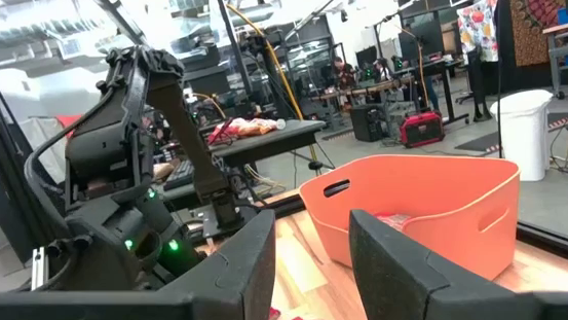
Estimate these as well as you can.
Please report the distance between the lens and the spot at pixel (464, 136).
~3.81 m
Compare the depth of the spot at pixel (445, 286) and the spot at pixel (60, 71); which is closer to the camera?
The spot at pixel (445, 286)
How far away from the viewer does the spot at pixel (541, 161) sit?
~2.44 m
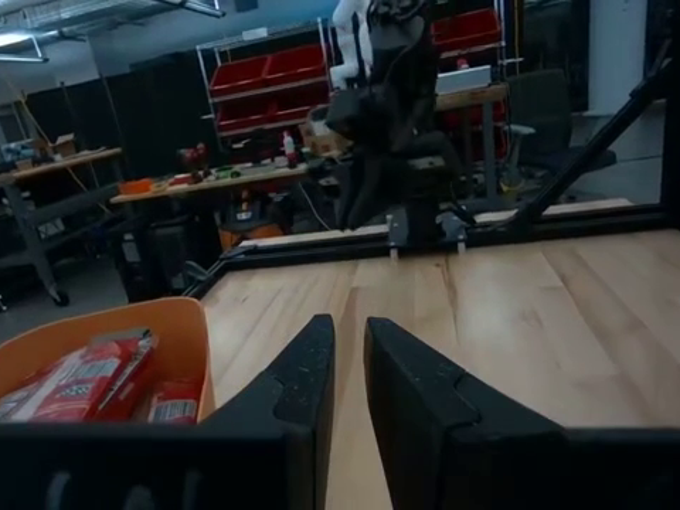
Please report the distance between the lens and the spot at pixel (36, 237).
~3.24 m
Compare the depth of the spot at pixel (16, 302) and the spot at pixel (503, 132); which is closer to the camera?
The spot at pixel (503, 132)
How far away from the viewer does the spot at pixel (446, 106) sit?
~2.44 m
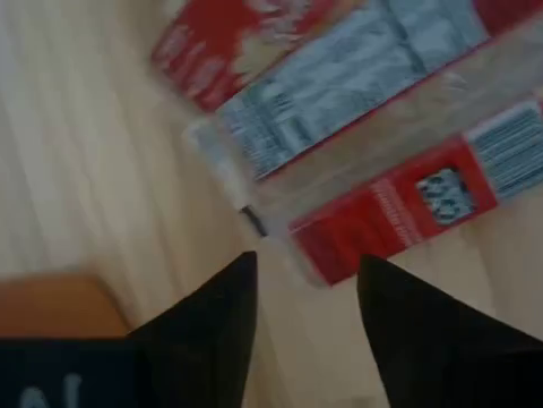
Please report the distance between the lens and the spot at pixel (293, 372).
~0.22 m
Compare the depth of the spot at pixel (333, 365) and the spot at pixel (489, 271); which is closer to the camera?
The spot at pixel (489, 271)
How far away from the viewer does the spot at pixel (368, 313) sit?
~0.09 m
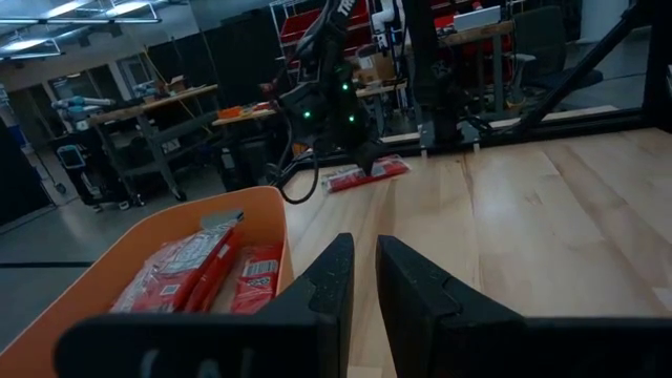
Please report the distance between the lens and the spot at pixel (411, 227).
~0.51 m
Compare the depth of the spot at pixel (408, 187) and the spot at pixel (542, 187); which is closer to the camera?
The spot at pixel (542, 187)
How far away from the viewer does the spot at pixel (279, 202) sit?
~0.44 m
